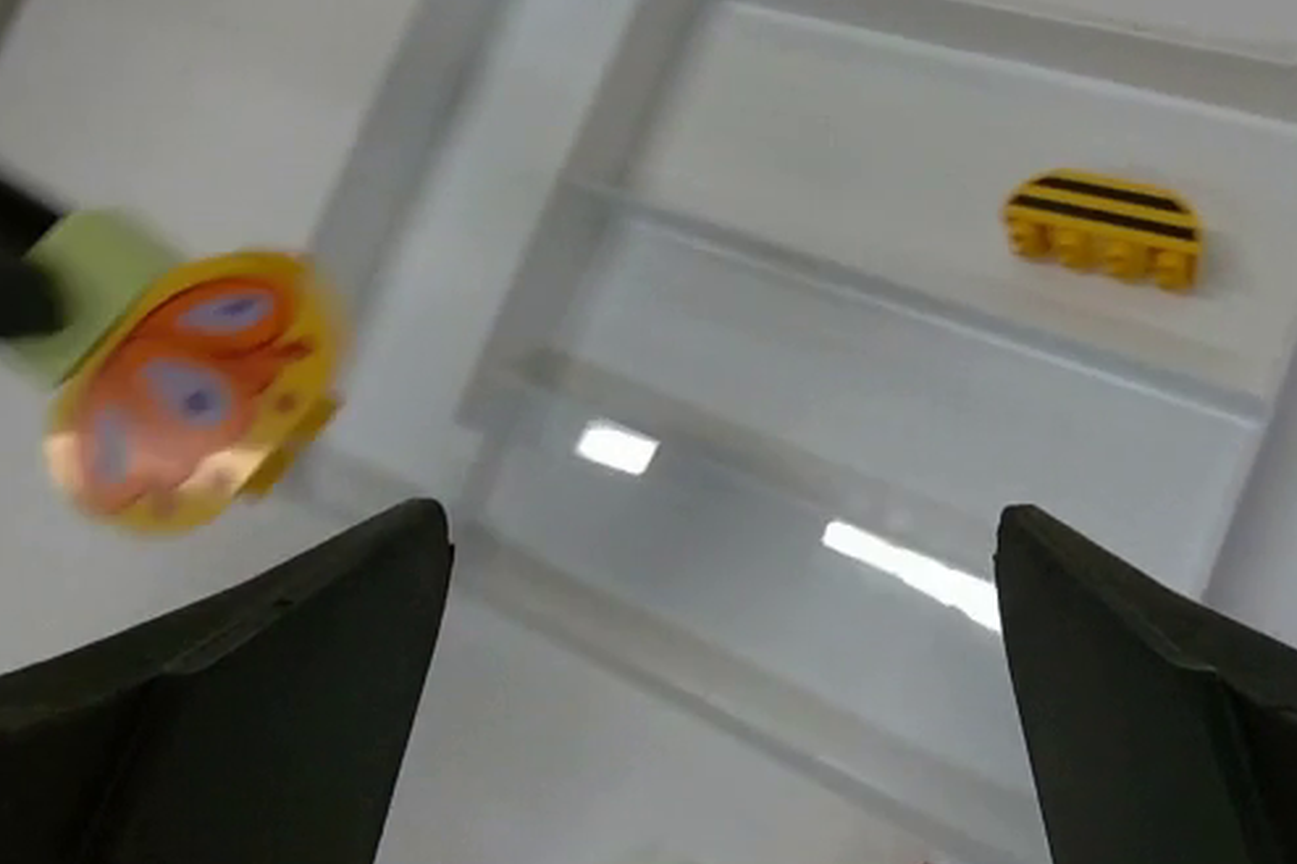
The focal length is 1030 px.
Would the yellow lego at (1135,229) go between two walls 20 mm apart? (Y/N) N.
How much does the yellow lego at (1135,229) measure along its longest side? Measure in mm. Around 61 mm long.
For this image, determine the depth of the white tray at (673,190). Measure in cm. Around 41.7 cm.
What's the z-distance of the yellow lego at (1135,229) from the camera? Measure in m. 0.325 m.
